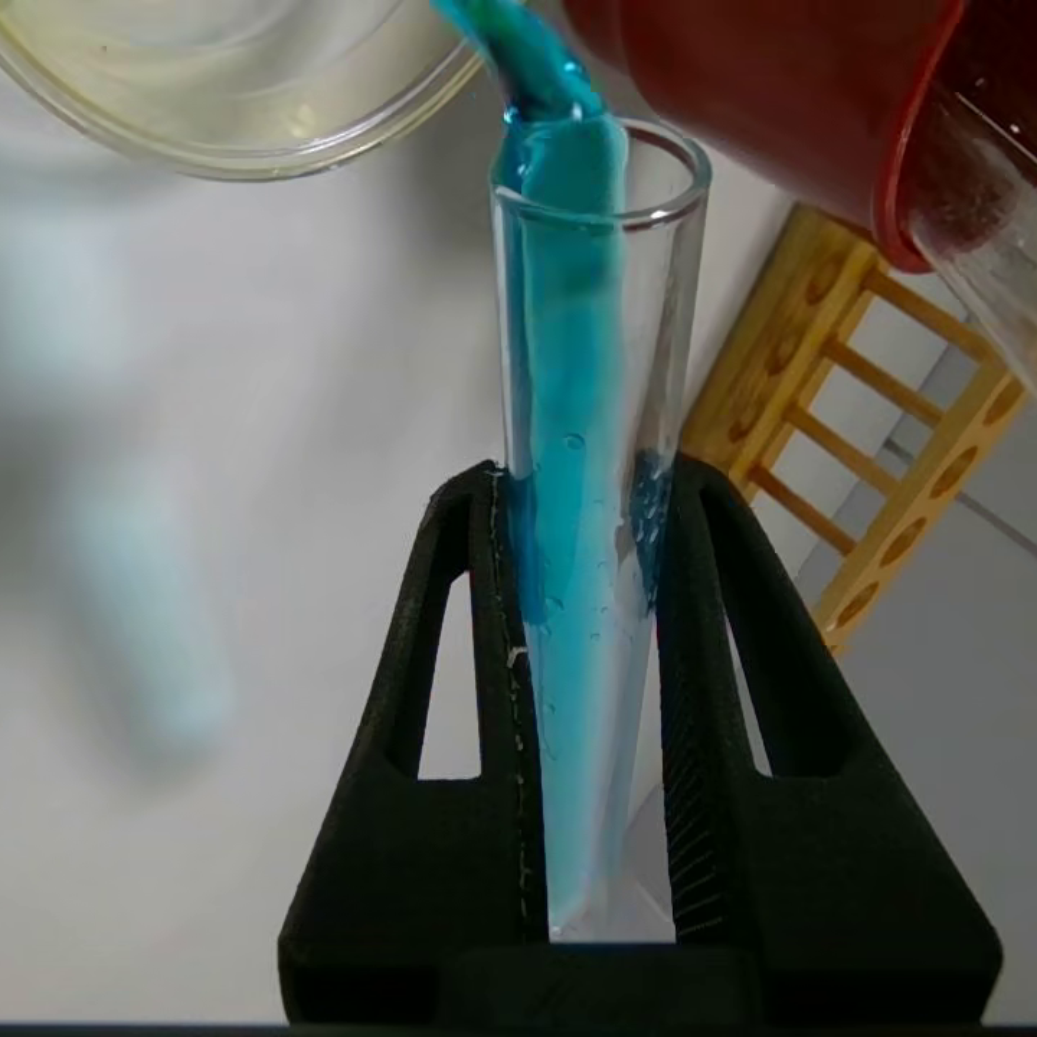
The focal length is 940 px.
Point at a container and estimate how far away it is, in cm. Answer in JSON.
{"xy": [211, 101], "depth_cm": 16.2}
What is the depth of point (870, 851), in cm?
8.3
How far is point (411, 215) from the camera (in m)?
0.206
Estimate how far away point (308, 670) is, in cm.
30.1
